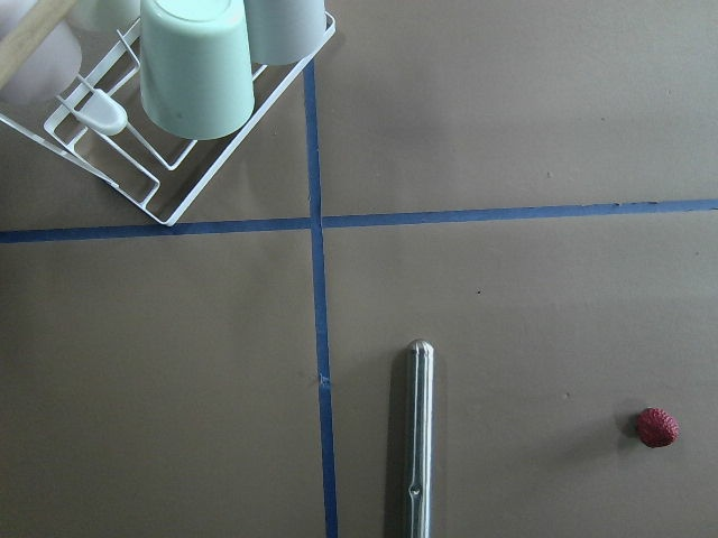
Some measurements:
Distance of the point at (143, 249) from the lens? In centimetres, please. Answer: 43.3 cm
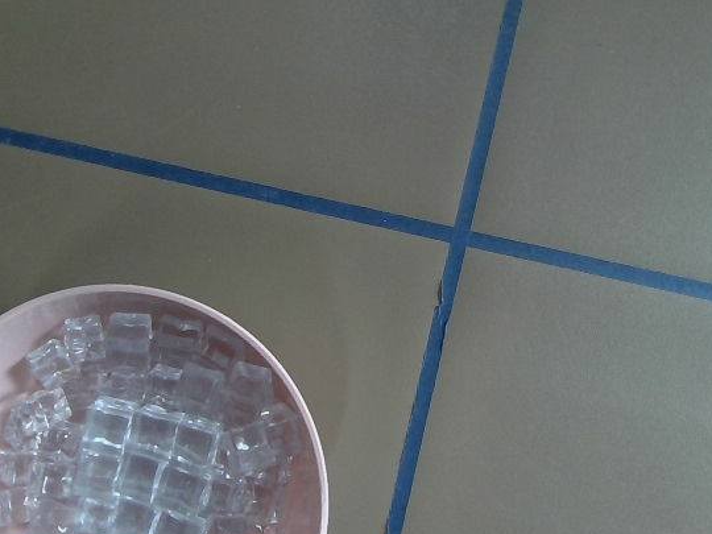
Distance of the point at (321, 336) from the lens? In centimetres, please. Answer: 37.9 cm
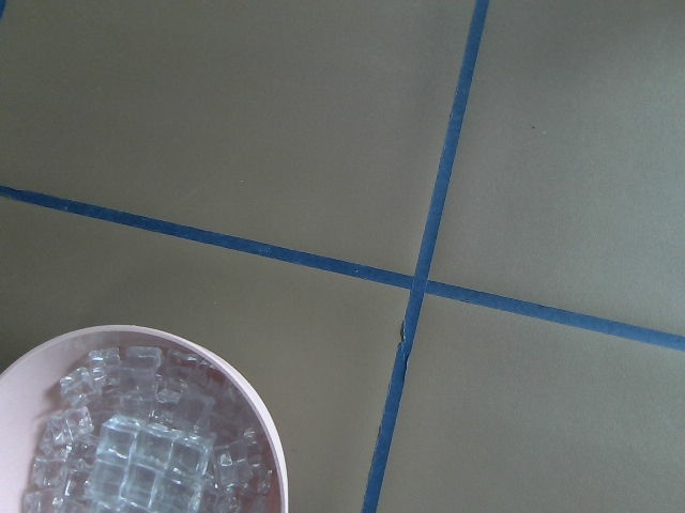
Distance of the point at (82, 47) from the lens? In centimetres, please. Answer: 41.6 cm
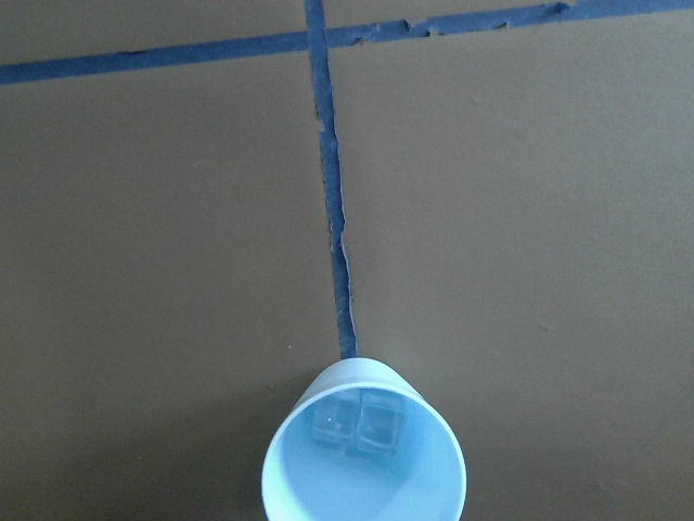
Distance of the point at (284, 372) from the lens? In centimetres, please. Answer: 27.0 cm
